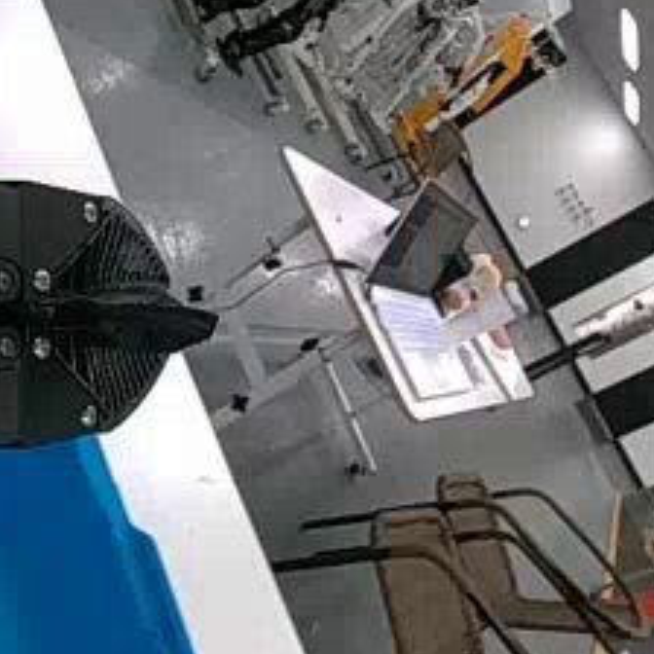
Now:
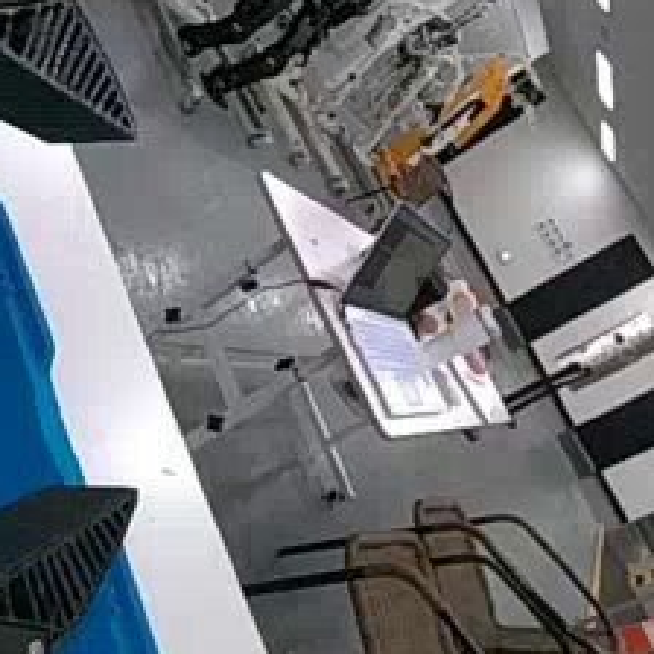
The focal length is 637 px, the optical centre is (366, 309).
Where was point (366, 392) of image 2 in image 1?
[392, 374]
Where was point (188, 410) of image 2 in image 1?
[212, 388]
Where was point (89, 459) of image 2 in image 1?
[128, 483]
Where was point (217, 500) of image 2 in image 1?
[241, 476]
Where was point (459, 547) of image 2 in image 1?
[483, 523]
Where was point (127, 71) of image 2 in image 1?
[138, 38]
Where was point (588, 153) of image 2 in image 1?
[611, 117]
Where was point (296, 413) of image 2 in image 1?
[319, 389]
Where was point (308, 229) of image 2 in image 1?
[331, 206]
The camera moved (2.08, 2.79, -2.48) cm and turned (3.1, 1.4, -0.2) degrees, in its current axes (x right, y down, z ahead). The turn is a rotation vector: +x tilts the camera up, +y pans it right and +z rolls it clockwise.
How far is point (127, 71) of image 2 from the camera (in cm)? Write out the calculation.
Match in image 1: (138, 38)
Lens distortion: small
With the camera's turn undone = (138, 38) rotated by (-3.1, -1.4, 0.2) degrees = (126, 75)
Shift in y = 75 - 71 = 4 px, too small to triangulate
Estimated depth ≈ 281.8 cm
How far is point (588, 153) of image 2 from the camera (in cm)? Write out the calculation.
Match in image 1: (611, 117)
Lens distortion: small
With the camera's turn undone = (611, 117) rotated by (-3.1, -1.4, 0.2) degrees = (590, 156)
Shift in y = 156 - 153 = 3 px, too small to triangulate
Estimated depth ≈ 734.9 cm
